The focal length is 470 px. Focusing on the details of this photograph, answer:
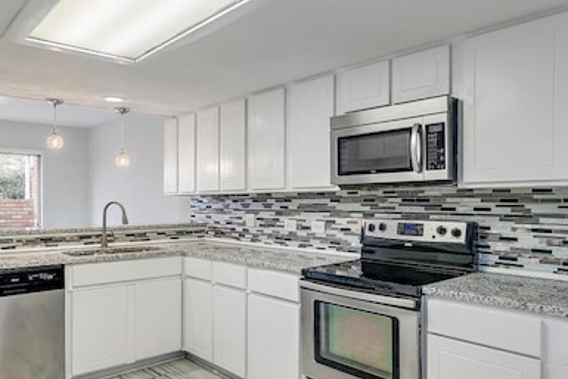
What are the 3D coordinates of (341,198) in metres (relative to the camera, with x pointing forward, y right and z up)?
(3.32, 0.41, -0.07)

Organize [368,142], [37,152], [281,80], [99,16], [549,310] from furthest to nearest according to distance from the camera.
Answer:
[37,152], [281,80], [368,142], [99,16], [549,310]

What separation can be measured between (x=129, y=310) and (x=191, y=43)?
198 centimetres

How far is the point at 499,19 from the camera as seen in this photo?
2242 mm

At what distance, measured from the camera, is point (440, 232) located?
2.65m

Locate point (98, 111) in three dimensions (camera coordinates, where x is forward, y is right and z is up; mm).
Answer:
(5809, -2306, 960)

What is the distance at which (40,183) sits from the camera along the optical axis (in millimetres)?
6879

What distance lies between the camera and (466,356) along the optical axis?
6.42 ft

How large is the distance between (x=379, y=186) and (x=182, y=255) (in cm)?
172

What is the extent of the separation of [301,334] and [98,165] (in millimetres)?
5339

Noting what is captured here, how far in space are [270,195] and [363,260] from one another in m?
1.16

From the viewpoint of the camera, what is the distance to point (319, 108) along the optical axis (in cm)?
311

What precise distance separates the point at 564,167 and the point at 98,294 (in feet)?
9.59

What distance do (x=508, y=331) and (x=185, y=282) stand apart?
2.51 m

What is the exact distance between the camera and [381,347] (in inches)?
88.4

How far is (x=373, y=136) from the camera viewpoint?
2.73 meters

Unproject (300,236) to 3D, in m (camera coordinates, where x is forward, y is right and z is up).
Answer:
(3.62, 0.13, -0.37)

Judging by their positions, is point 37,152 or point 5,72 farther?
point 37,152

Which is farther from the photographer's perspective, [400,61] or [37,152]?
[37,152]

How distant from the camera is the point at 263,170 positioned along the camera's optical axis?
3501 millimetres

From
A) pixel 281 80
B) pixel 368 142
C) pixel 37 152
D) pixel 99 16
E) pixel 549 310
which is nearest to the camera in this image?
pixel 549 310

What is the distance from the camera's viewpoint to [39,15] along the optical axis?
7.05 feet

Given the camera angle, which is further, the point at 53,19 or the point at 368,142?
the point at 368,142
